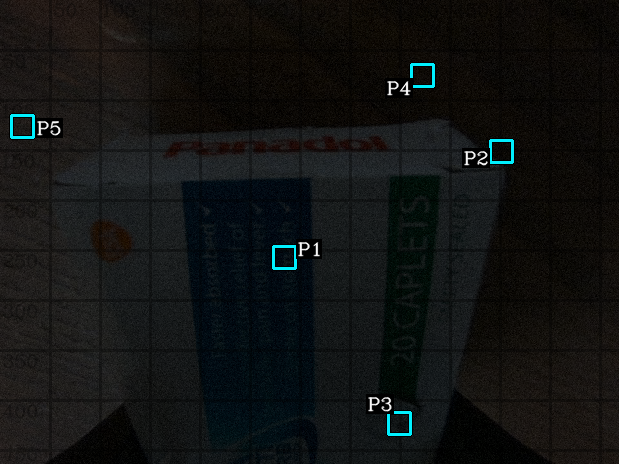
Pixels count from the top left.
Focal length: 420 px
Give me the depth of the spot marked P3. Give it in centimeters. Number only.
6.1

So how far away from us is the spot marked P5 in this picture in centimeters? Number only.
7.3

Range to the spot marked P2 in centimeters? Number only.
7.8

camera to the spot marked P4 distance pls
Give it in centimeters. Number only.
7.2

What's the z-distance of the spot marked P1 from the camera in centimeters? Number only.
4.9

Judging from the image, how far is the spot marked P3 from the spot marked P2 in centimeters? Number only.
5.1

